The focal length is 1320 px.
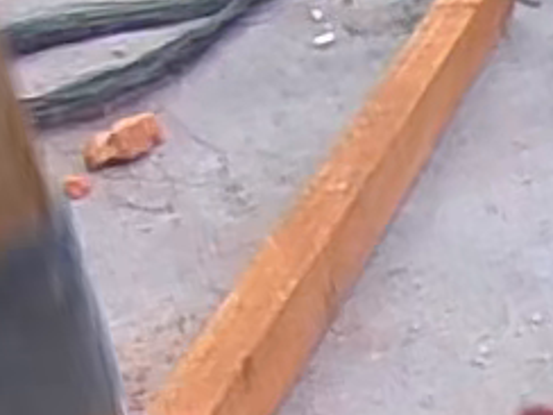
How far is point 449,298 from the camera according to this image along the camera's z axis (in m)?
0.861

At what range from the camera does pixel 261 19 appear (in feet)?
3.856

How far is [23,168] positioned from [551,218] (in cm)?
73.6

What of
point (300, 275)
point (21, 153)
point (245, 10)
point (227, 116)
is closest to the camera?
point (21, 153)

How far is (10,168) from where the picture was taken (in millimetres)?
217

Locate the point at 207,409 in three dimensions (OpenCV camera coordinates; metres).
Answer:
(-0.039, 0.113, 0.732)

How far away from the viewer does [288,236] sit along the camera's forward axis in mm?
831

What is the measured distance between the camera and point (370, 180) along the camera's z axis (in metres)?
0.890

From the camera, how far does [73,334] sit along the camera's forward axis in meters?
0.232

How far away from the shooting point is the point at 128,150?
3.391 ft

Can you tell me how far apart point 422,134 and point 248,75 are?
0.214 meters

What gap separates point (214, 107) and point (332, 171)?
8.68 inches

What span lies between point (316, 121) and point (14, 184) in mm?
847

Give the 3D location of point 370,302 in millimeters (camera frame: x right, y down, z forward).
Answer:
(62, 63, 865)

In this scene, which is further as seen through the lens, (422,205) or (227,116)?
(227,116)

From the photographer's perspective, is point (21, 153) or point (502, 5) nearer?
point (21, 153)

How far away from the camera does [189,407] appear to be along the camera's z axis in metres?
0.728

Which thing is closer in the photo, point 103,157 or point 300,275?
point 300,275

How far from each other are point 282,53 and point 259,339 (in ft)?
1.395

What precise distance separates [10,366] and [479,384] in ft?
1.964

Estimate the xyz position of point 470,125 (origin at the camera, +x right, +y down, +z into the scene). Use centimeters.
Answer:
(14.9, -6.3, 101.6)

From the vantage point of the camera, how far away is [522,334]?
32.64 inches

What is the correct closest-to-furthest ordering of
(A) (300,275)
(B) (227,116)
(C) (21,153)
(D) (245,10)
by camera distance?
(C) (21,153)
(A) (300,275)
(B) (227,116)
(D) (245,10)
